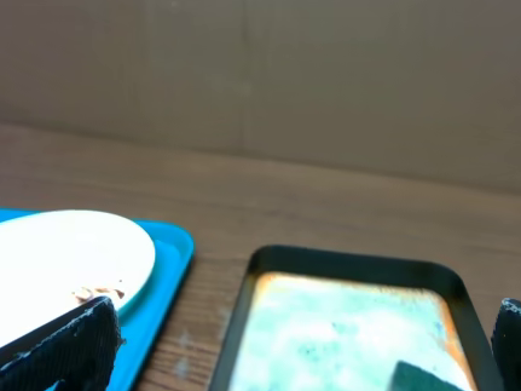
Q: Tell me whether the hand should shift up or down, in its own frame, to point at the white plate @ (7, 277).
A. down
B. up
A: A
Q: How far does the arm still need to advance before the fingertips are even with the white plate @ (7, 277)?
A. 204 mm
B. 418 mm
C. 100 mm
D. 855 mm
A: A
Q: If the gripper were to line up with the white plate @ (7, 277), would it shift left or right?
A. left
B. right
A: A
